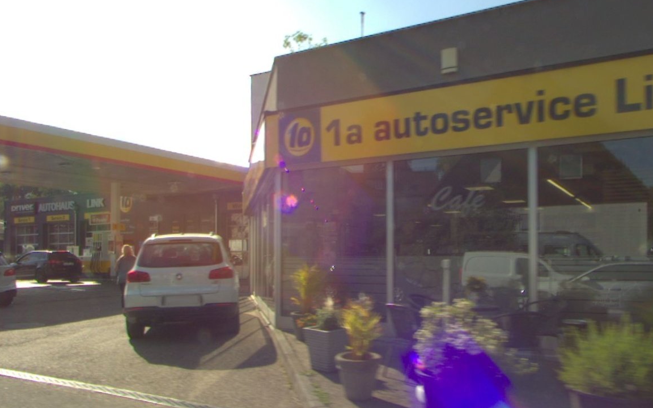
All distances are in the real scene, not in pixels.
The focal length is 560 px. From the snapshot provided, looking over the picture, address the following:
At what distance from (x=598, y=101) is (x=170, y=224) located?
93.0 ft

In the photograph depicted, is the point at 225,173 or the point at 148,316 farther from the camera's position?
the point at 225,173

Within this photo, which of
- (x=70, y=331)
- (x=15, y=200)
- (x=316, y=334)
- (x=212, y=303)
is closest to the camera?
(x=316, y=334)

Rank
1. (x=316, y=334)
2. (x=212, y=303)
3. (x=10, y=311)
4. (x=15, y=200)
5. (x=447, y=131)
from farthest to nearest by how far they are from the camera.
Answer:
(x=15, y=200) → (x=10, y=311) → (x=212, y=303) → (x=447, y=131) → (x=316, y=334)

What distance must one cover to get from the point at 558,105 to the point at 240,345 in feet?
17.6

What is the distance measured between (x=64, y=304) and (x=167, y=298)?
8.42 metres

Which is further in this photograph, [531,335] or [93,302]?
[93,302]

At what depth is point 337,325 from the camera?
5.90 metres

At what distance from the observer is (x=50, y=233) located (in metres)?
38.6

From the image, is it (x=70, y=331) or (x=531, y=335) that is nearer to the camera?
(x=531, y=335)

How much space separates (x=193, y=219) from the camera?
31.2 m

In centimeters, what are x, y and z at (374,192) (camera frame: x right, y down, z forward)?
(124, -26, 1407)

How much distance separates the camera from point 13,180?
27.2 metres

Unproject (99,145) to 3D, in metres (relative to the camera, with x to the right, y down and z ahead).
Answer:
(-8.27, -2.03, 20.78)

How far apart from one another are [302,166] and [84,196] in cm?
3151

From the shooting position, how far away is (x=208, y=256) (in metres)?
9.10

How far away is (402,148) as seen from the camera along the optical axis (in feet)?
24.7

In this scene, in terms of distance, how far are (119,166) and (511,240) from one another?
51.5 feet

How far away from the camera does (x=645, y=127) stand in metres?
6.02

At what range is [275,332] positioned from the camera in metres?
8.48

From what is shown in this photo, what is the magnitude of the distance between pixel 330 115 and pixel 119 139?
15.6 m

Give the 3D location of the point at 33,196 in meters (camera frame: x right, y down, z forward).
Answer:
(-20.26, -0.42, 39.24)

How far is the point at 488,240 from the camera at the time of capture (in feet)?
66.1
